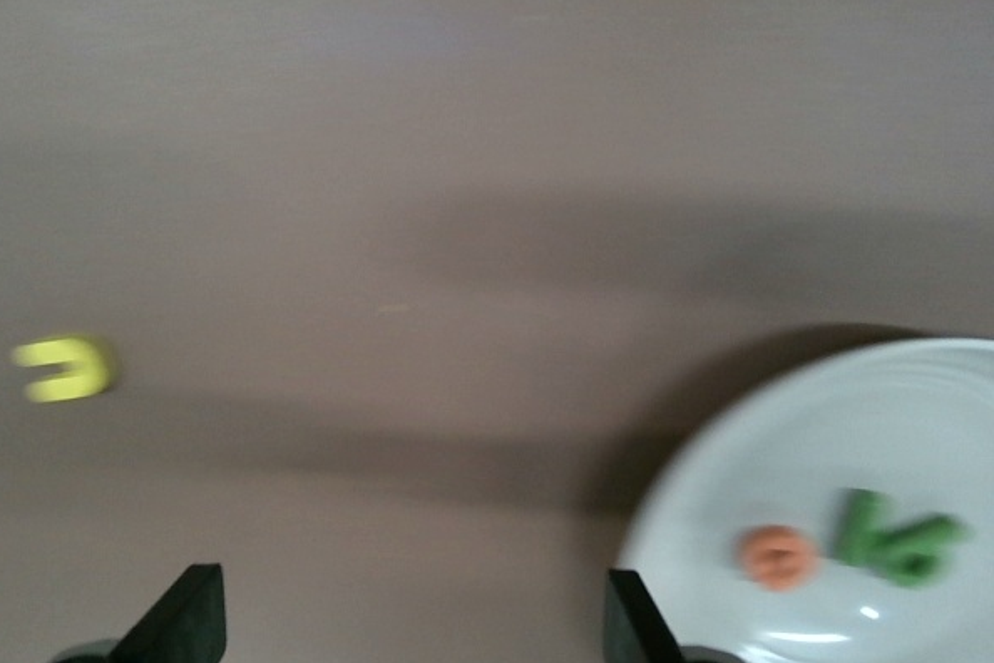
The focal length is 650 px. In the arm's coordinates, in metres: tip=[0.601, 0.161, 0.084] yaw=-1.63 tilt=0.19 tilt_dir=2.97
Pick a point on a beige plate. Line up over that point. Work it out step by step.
Beige plate: pixel (929, 429)
Where the gripper would land: (437, 432)
Gap right in the image ≈ 0.184 m
Gap up in the image ≈ 0.004 m
Image right, in the arm's axes = (cos(yaw), sin(yaw)) = (cos(-1.63), sin(-1.63)) = (-0.059, -0.998)
Image up, in the arm's axes = (-sin(yaw), cos(yaw)) = (0.998, -0.059)
Move = gap right × image right + gap up × image up = 0.184 × (-0.059, -0.998) + 0.004 × (0.998, -0.059) = (-0.007, -0.184) m
Target = tip + move = (0.601, 0.161) + (-0.007, -0.184) = (0.594, -0.023) m
Distance to move = √((-0.007)² + (-0.184)²) = 0.184 m
Lined up already (within 0.02 m)? 0.184 ≥ 0.02, so no
